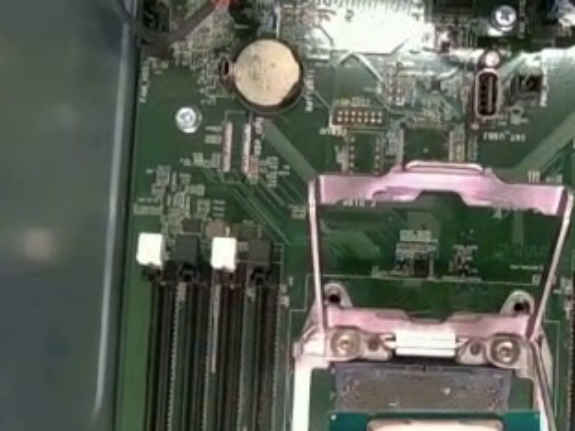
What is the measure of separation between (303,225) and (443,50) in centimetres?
6.8

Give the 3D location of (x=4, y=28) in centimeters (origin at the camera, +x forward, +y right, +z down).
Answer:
(15.8, -5.7, -3.8)

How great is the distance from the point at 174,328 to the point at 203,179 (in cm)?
4.5

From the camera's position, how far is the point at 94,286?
0.699ft

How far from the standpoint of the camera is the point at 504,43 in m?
0.216

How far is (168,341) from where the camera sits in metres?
0.220

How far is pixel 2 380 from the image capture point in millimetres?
167

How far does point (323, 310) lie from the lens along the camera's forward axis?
211mm

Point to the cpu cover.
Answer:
(445, 188)

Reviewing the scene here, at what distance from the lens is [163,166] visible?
0.228 meters

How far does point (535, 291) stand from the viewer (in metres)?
0.209

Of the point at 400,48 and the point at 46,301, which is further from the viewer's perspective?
the point at 400,48

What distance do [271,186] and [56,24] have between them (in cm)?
7.4

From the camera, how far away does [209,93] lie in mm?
228

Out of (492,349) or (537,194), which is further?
(492,349)

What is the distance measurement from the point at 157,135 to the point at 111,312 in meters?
0.054

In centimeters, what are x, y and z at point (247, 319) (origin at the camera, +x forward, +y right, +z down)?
(21.9, -1.1, 3.1)

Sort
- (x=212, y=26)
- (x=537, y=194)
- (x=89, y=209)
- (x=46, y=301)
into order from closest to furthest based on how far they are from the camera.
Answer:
1. (x=537, y=194)
2. (x=46, y=301)
3. (x=89, y=209)
4. (x=212, y=26)
